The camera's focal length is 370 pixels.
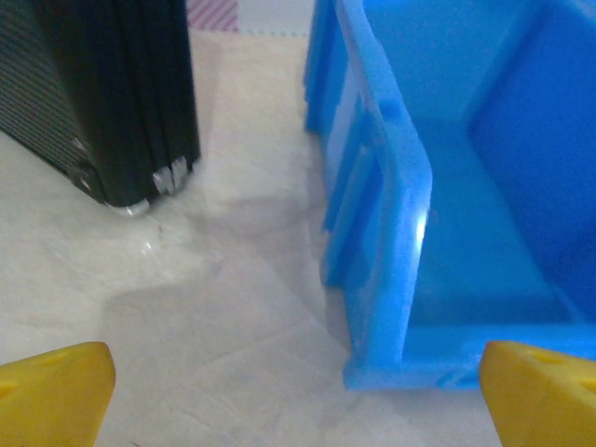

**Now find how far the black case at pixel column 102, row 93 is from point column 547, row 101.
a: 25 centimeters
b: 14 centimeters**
a

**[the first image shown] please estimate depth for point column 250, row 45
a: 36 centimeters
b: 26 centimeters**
a

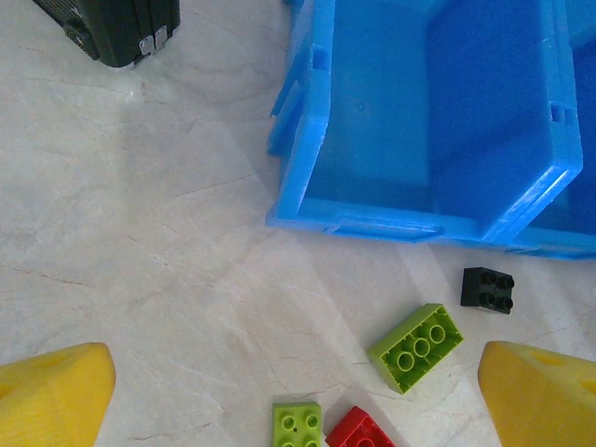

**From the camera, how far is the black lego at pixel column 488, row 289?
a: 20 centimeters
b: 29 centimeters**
b

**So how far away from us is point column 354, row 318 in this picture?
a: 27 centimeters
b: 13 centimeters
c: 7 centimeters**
a

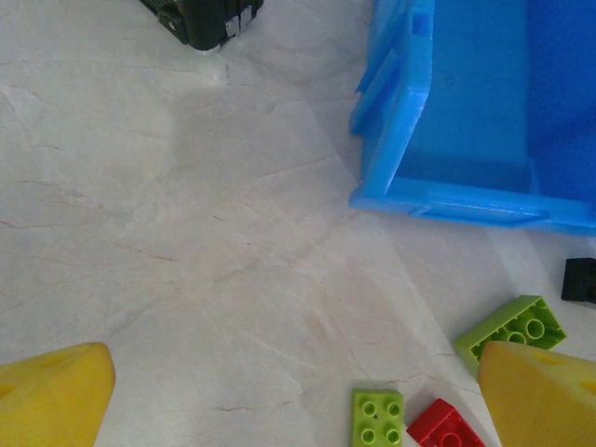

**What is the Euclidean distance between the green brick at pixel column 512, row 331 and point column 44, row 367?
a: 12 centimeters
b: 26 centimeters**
b

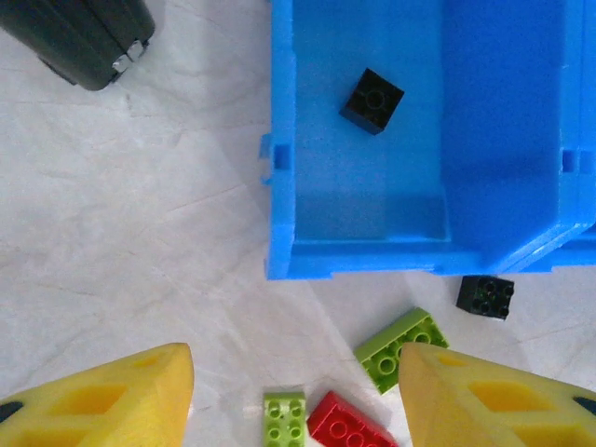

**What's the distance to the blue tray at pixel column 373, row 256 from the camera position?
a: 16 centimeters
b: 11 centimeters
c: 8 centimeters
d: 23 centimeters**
d

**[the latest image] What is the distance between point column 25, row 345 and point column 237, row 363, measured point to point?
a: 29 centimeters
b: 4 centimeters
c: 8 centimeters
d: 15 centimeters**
d

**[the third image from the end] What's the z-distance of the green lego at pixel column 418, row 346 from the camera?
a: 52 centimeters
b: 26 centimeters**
b

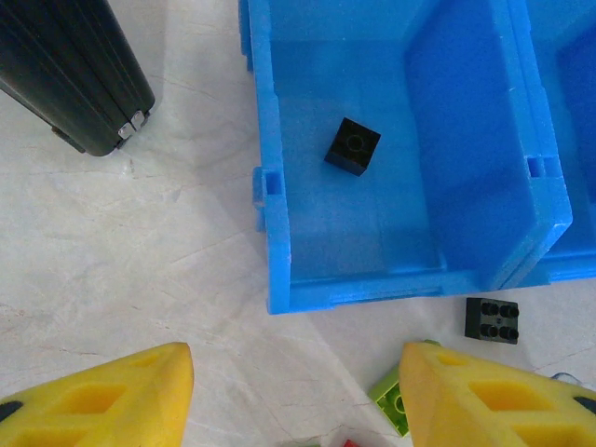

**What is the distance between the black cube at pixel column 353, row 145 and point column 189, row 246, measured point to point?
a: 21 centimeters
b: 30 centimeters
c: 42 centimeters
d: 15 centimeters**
d

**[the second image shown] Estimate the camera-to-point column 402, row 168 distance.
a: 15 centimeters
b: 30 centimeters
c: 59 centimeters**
b

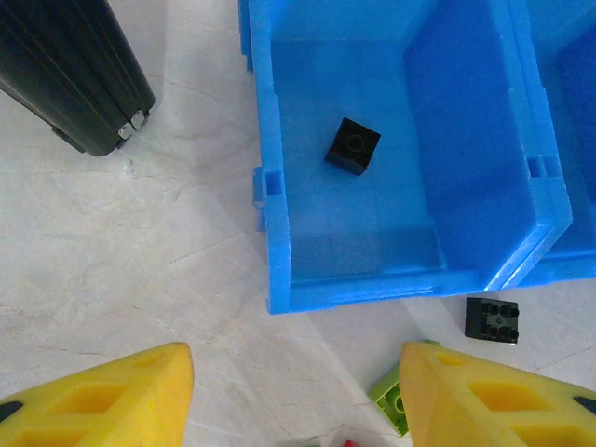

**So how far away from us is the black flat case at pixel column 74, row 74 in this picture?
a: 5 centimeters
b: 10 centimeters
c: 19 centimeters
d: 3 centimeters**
c

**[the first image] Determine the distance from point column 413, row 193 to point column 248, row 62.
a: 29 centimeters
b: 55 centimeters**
a

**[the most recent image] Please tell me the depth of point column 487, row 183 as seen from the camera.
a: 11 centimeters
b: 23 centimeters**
b

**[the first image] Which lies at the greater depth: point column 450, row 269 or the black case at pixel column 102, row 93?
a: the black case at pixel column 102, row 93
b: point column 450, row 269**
b

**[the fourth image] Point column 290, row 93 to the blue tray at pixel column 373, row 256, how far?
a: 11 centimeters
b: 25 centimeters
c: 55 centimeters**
a

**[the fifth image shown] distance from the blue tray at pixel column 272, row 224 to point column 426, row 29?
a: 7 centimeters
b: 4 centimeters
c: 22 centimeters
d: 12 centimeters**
c

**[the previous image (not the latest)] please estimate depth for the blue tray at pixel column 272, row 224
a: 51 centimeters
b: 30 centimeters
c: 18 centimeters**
c

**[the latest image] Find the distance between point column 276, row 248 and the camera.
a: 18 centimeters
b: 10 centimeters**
a

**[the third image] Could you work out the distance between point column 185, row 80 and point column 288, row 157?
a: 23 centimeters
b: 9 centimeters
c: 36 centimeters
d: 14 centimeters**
b

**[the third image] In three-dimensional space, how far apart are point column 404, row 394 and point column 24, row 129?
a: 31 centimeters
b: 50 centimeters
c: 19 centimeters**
a

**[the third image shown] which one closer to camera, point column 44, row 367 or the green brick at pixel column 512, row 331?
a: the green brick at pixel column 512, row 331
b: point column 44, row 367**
b

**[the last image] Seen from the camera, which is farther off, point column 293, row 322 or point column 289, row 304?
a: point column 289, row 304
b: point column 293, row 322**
b

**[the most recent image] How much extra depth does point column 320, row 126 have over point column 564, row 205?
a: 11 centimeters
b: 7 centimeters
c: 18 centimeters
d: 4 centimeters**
a

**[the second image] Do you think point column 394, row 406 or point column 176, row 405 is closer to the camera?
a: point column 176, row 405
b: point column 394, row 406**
a

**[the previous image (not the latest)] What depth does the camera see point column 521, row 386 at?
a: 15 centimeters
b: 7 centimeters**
b

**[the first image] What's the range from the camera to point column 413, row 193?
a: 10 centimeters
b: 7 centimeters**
a

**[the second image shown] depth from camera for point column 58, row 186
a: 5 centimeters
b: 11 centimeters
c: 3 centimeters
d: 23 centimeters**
d

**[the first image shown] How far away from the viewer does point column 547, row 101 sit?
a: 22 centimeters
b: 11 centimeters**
a

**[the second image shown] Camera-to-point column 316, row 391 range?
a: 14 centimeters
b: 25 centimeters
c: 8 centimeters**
b

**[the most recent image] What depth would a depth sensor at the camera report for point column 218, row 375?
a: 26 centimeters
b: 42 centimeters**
a

